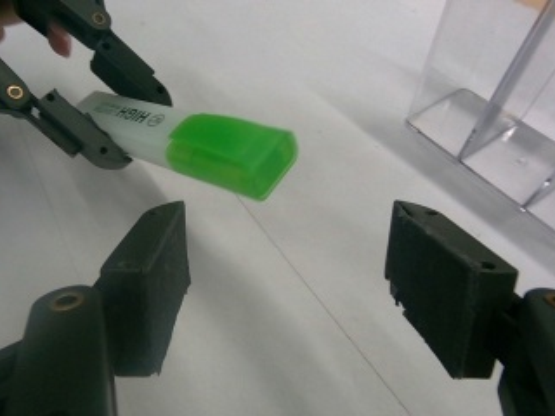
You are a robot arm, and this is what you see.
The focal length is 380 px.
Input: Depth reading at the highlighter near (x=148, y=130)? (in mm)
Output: Judging by eye, the highlighter near (x=148, y=130) is 139 millimetres from the camera.
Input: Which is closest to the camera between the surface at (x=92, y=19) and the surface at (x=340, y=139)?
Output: Between the surface at (x=92, y=19) and the surface at (x=340, y=139), the one more in the foreground is the surface at (x=92, y=19).
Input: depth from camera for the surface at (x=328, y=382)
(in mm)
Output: The surface at (x=328, y=382) appears at a camera distance of 157 millimetres.
